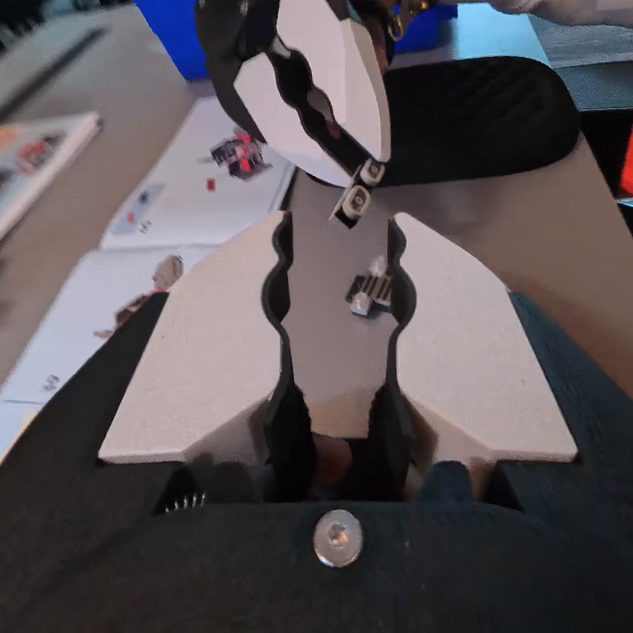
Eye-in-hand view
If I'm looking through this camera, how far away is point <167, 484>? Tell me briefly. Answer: The camera depth at point <167, 484> is 6.5 cm.
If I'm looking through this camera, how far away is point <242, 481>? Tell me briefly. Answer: The camera depth at point <242, 481> is 6.3 cm.
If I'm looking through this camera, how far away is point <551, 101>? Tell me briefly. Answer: The camera depth at point <551, 101> is 23.6 cm.
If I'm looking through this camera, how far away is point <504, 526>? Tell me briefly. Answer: The camera depth at point <504, 526> is 5.4 cm.
